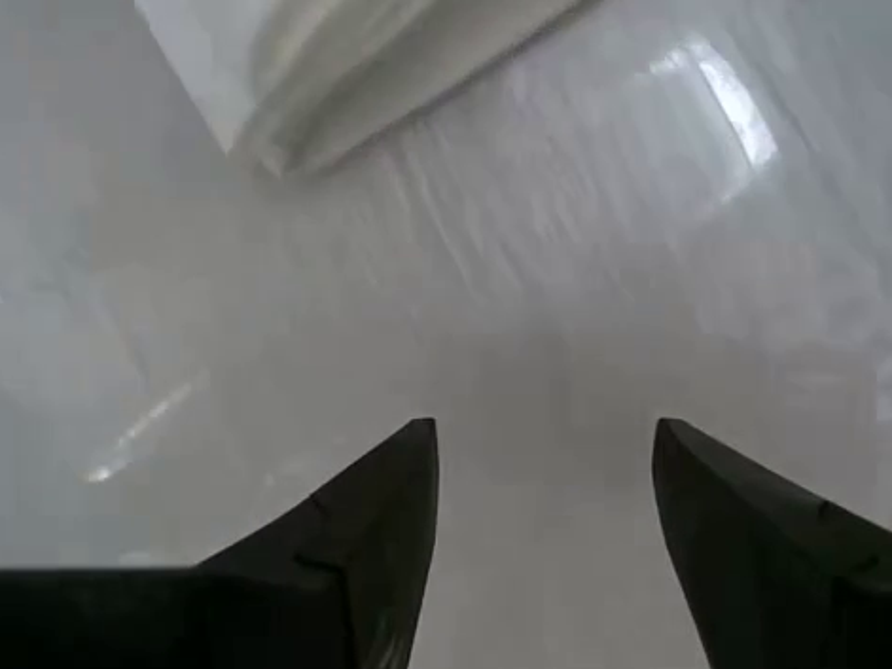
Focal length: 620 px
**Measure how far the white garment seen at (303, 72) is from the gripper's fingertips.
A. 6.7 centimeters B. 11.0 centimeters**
B. 11.0 centimeters

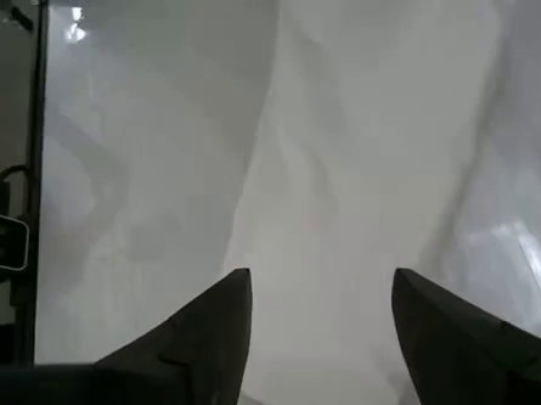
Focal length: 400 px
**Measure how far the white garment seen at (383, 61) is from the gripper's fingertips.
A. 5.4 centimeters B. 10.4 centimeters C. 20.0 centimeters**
C. 20.0 centimeters

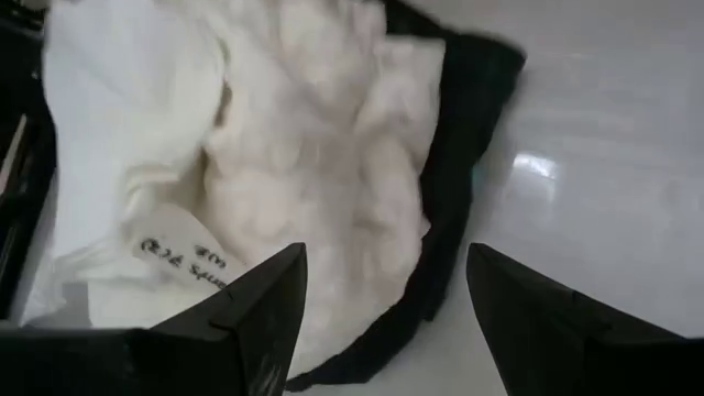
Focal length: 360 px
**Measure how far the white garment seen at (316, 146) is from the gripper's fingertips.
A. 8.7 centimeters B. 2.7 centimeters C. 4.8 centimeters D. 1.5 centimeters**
A. 8.7 centimeters

